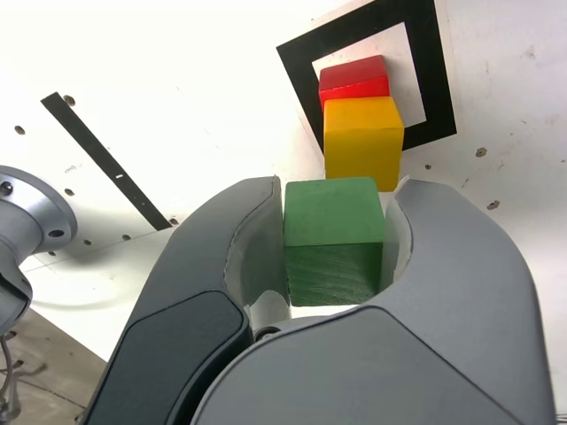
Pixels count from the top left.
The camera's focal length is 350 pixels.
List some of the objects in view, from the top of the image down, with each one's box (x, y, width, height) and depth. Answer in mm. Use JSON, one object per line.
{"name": "red block", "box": [319, 55, 71, 55], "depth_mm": 201}
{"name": "yellow block", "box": [324, 97, 80, 94], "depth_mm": 175}

